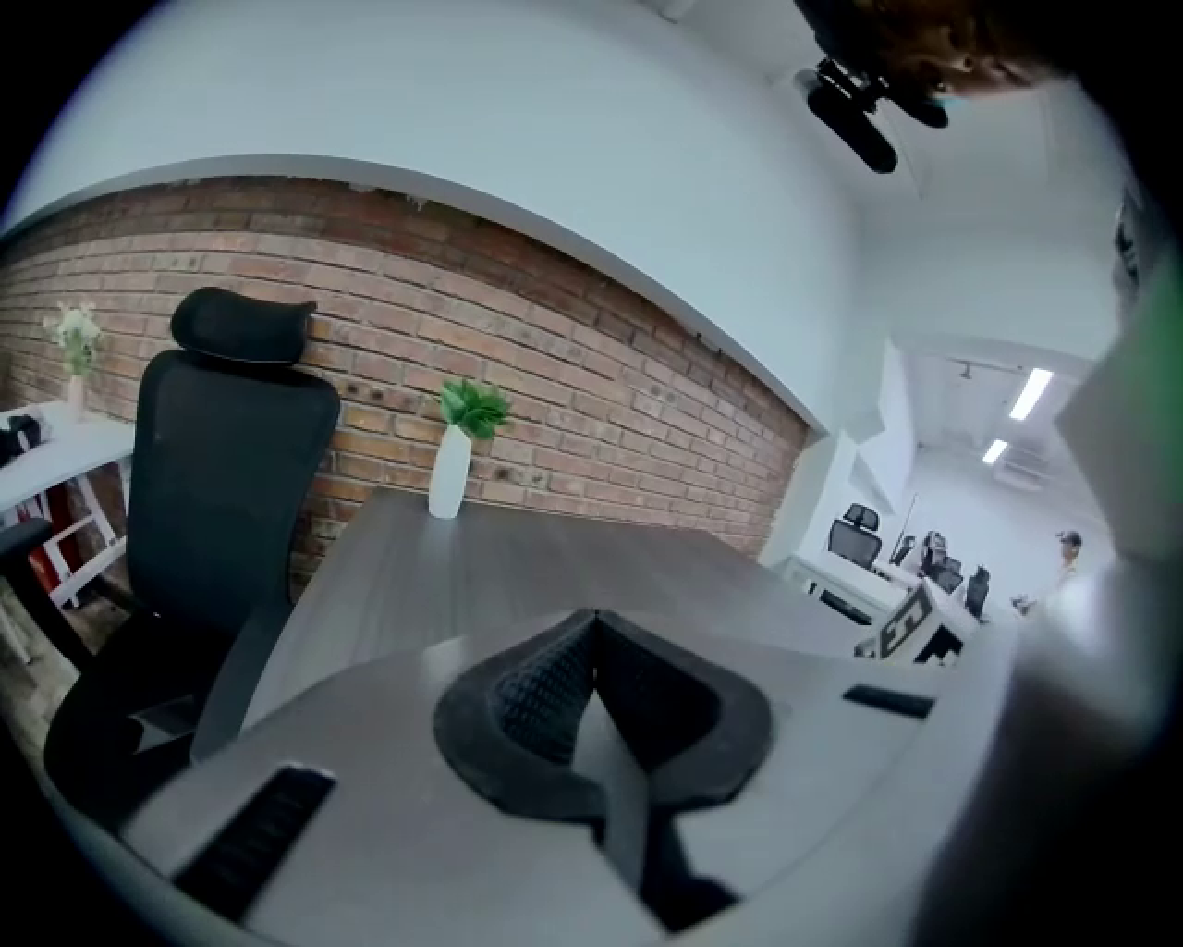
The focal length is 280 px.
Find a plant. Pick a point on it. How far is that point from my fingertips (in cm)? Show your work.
Where the fingertips would meet: pixel (610, 601), depth ≈ 11.0 cm
Plant: pixel (477, 413), depth ≈ 52.6 cm
Forward = object depth − fingertip depth = 52.6 − 11.0 = 41.6 cm
Right of the fingertips ≈ -23.4 cm
Down from the fingertips ≈ -17.3 cm
Straight-line distance = √(forward² + right² + down²) = √(41.6² + (-23.4)² + (-17.3)²) = 50.8 cm
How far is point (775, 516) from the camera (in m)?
1.458
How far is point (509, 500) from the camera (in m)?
0.751
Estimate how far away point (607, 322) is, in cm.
72.8
